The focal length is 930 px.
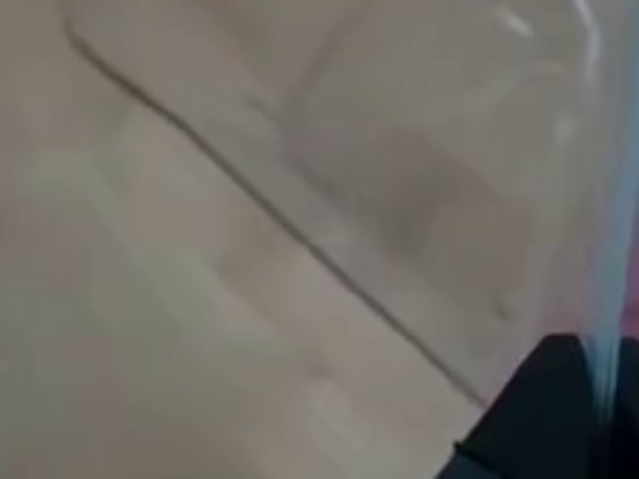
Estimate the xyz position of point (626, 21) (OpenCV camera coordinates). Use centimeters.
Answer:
(10.8, -7.7, 31.4)

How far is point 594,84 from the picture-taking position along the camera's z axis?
0.314m

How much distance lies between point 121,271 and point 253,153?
0.070 metres

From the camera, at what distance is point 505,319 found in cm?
30.9

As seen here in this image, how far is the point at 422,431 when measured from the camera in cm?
31.3

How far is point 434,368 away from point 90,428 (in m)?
0.138

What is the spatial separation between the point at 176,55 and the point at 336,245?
0.380 ft

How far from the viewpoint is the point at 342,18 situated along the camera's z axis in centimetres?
36.9

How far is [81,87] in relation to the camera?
16.52 inches

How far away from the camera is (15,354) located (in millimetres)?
398

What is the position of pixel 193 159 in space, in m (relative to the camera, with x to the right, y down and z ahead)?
(-0.048, -0.032, 0.384)

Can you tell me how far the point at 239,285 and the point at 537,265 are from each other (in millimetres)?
114

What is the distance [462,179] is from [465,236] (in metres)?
0.021

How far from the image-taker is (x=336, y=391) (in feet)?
1.086

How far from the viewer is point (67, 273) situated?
15.63 inches

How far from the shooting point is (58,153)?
41.6 centimetres

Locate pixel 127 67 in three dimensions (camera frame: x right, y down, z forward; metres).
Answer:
(-0.078, -0.073, 0.411)
